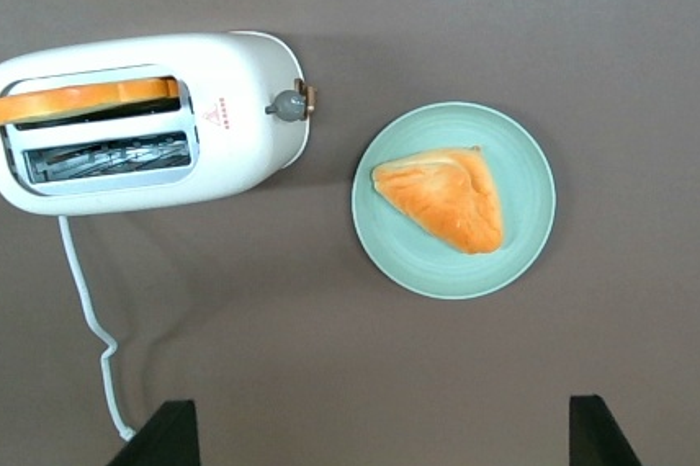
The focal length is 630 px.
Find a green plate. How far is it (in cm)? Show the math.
Location: (406, 252)
Endpoints: (382, 271), (524, 129)
Apparent size = √((524 - 382)² + (271 - 129)²) = 201 px
Physical size ≈ 19.9 cm
Depth = focal length · physical size / apparent size = 630 · 19.9 / 201 = 62.4 cm
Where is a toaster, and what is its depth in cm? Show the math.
Location: (151, 121)
Endpoints: (137, 39), (156, 206)
Apparent size = √((156 - 137)² + (206 - 39)²) = 168 px
Physical size ≈ 12.6 cm
Depth = focal length · physical size / apparent size = 630 · 12.6 / 168 = 47.2 cm
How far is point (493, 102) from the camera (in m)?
0.620
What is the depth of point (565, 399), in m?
0.681
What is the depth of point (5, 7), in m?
0.607
